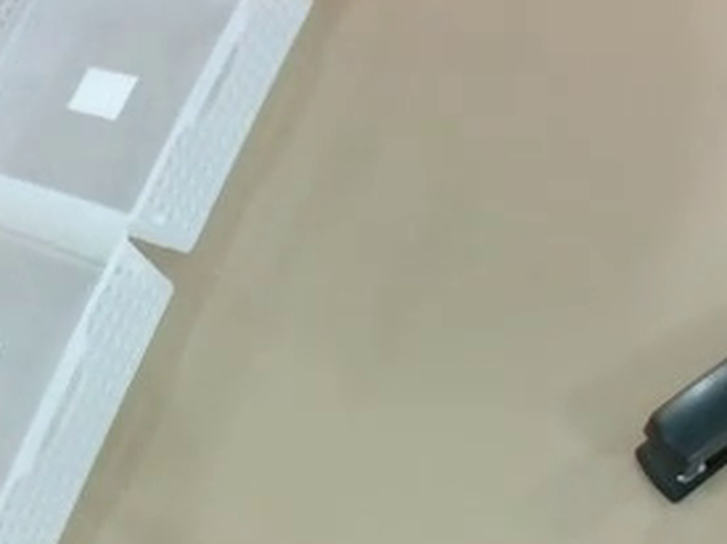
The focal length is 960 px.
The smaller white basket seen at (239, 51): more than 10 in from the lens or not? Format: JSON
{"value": true}
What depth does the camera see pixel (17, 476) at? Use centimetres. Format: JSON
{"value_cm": 48.0}
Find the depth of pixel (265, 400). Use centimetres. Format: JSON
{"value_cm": 52.6}
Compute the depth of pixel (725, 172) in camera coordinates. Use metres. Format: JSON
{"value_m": 0.484}
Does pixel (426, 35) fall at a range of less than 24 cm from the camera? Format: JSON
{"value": false}
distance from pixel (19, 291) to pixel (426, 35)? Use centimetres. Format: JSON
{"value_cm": 31.6}
